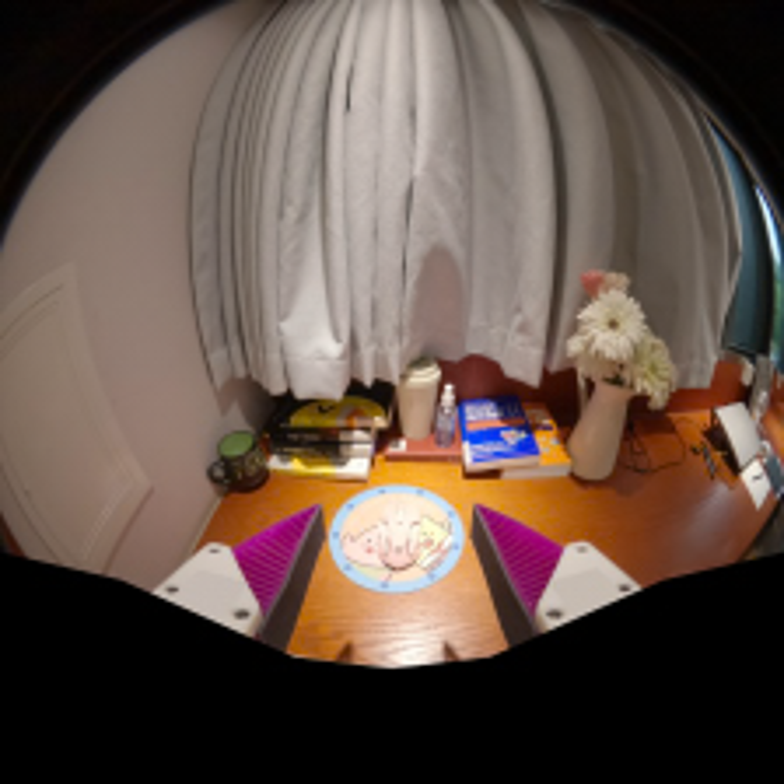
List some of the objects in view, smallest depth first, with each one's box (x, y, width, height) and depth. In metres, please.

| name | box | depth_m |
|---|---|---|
| white flower | [578, 290, 70, 74] | 0.357 |
| pink flower | [581, 270, 25, 28] | 0.383 |
| round cartoon placemat | [329, 486, 137, 106] | 0.453 |
| white flower vase | [567, 382, 67, 98] | 0.486 |
| dark green mug | [206, 430, 64, 60] | 0.505 |
| orange book | [500, 402, 70, 78] | 0.534 |
| white travel cup | [396, 357, 45, 84] | 0.554 |
| clear spray bottle | [434, 385, 24, 63] | 0.565 |
| black cable | [620, 420, 66, 56] | 0.589 |
| blue book | [458, 396, 81, 76] | 0.592 |
| yellow black book | [266, 382, 130, 59] | 0.601 |

